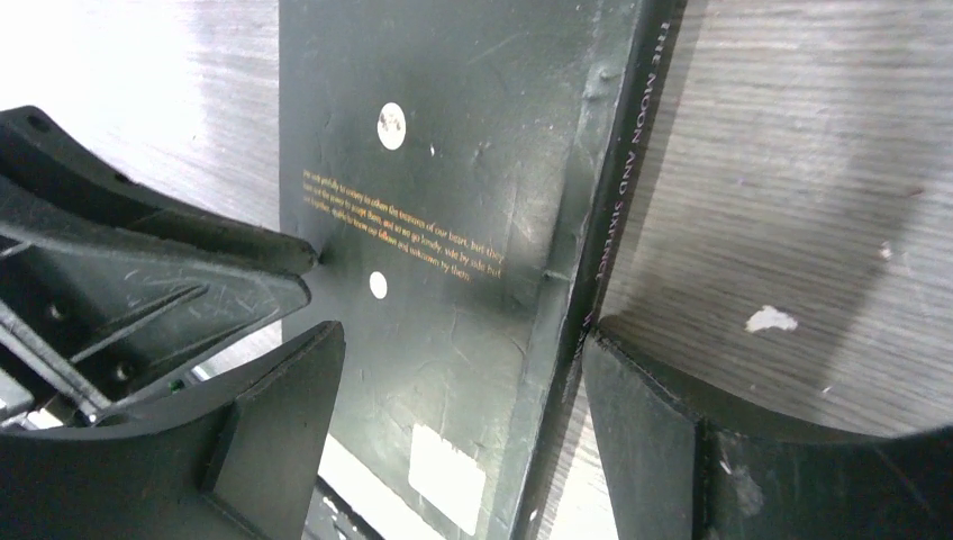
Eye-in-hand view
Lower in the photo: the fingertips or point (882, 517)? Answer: Point (882, 517)
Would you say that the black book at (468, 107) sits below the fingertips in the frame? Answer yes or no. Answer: No
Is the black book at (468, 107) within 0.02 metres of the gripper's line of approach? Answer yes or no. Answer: No
